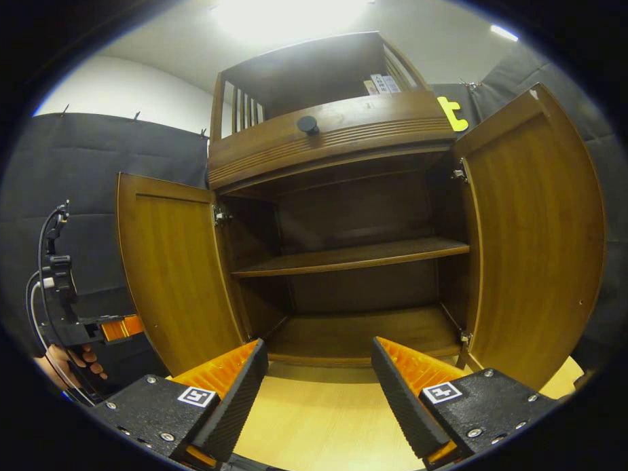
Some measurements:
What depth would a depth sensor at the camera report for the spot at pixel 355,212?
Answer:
72.0 centimeters
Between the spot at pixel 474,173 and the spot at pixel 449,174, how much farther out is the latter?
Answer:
10.0 centimeters
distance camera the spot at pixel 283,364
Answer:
57.9 centimeters
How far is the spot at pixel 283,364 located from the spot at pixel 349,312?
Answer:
32.5 centimeters
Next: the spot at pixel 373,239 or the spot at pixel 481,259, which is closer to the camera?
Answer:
The spot at pixel 481,259
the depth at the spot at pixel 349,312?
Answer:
75.8 centimeters
